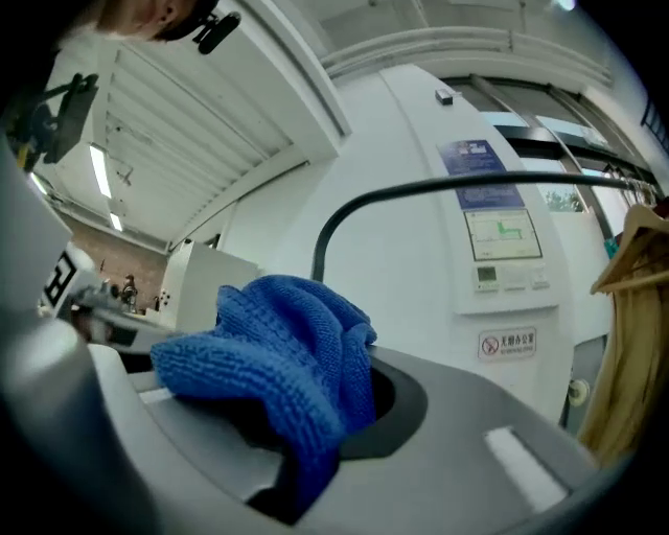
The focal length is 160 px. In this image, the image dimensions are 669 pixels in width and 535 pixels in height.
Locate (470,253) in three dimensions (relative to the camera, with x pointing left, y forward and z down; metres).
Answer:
(-0.484, 0.458, -0.044)

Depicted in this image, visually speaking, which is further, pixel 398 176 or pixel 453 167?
pixel 398 176

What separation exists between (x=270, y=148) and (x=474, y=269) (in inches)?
66.29

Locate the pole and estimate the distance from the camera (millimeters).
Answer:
[344, 208], 290 millimeters

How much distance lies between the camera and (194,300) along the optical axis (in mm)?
595

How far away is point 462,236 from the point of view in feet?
1.596

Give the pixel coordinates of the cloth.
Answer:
[277,359]

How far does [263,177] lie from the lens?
128.3 cm

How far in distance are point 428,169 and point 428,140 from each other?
0.229 meters

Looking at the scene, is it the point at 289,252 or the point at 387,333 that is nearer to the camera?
the point at 387,333

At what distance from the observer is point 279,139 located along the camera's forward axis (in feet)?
3.594

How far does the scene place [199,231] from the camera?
2221 mm

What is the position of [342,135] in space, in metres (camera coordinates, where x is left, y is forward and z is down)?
(-0.062, 1.047, -1.041)

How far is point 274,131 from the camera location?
3.320 ft

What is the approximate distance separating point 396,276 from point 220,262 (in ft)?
2.846

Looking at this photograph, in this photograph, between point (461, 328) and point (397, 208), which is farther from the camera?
point (397, 208)

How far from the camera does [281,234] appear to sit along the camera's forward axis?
988mm

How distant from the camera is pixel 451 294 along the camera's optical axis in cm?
48.7

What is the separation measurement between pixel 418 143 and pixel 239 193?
1692mm
